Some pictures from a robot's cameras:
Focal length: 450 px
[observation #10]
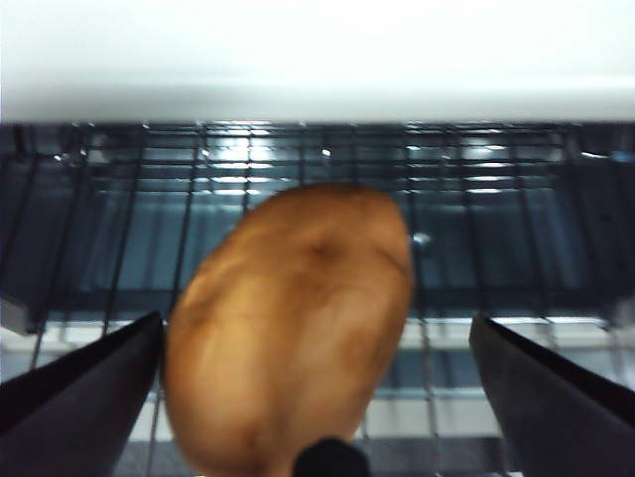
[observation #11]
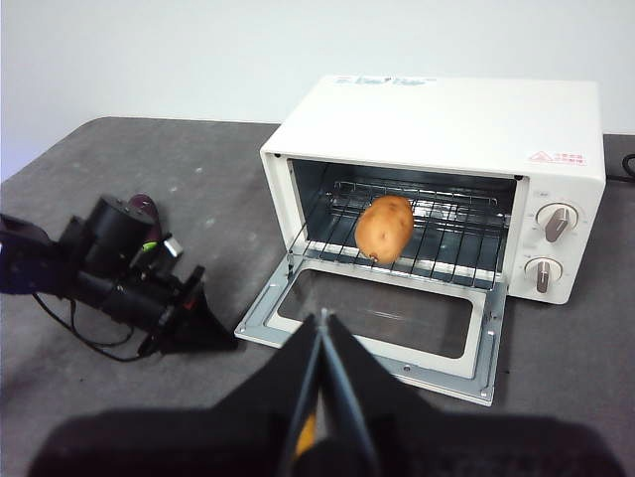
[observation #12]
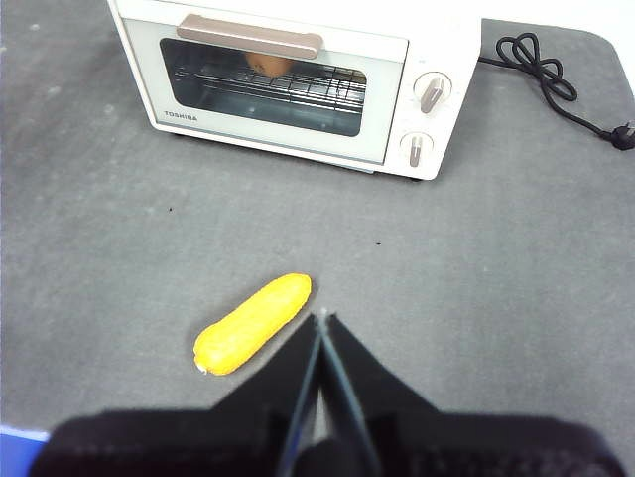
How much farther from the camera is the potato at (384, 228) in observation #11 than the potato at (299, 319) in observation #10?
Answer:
0.403 meters
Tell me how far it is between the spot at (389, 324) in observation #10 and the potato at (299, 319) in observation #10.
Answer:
around 0.024 meters
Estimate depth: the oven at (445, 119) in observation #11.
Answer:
around 0.515 meters
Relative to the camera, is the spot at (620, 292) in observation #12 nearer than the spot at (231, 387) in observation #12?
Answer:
no
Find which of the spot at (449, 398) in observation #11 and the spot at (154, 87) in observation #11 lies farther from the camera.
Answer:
the spot at (154, 87) in observation #11
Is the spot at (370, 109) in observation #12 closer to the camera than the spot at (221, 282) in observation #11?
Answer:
yes
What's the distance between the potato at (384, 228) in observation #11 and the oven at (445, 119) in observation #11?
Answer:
around 0.145 meters
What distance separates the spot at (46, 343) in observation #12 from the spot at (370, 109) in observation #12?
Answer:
around 0.397 meters
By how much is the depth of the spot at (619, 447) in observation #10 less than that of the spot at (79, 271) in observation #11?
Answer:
0.383 meters
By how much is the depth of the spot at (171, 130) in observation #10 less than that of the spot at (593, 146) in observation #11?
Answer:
0.183 meters
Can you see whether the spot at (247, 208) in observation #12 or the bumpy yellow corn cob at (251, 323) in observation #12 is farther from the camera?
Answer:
the spot at (247, 208) in observation #12
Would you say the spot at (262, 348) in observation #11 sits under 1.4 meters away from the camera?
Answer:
yes
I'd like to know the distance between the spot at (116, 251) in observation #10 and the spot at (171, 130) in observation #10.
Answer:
around 0.076 meters
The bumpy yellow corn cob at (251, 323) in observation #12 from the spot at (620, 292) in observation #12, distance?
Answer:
around 0.403 meters
